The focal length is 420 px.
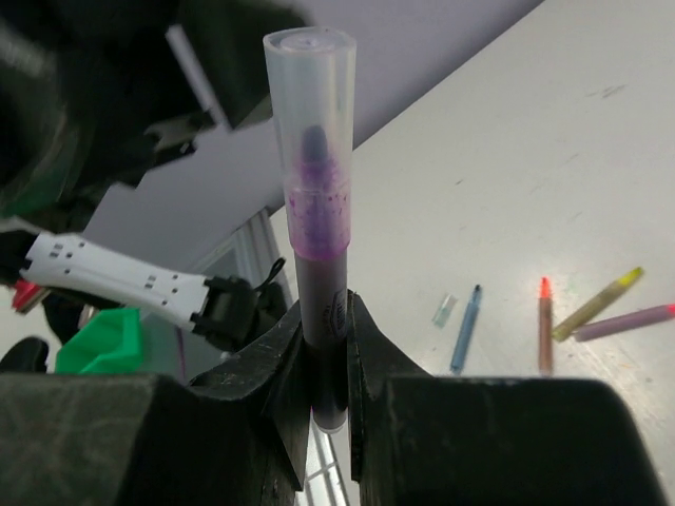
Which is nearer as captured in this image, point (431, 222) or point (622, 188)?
point (622, 188)

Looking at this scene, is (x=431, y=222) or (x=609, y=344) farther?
(x=431, y=222)

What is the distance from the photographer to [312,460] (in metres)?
0.502

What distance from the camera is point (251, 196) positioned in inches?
31.59

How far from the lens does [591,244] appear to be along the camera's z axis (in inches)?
17.56

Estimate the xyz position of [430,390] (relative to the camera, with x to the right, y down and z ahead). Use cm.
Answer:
(0.7, 1.1, 3.4)

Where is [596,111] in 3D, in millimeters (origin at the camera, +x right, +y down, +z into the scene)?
(319, -178, 522)

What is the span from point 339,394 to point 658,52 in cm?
63.0

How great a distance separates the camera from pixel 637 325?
383 mm

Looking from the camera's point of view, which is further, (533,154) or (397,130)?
(397,130)

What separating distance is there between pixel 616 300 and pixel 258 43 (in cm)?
41.7

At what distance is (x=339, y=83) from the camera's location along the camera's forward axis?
62 mm

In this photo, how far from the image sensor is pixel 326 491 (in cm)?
47.2

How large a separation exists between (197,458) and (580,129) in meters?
0.600

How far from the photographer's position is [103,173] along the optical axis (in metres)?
0.158

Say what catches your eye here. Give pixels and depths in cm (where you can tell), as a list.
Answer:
- clear cap [310, 127]
- purple pen [319, 280]: 8.8 cm
- blue pen [465, 330]: 47.4 cm

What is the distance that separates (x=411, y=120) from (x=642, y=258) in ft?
1.403

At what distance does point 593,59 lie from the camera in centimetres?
56.4
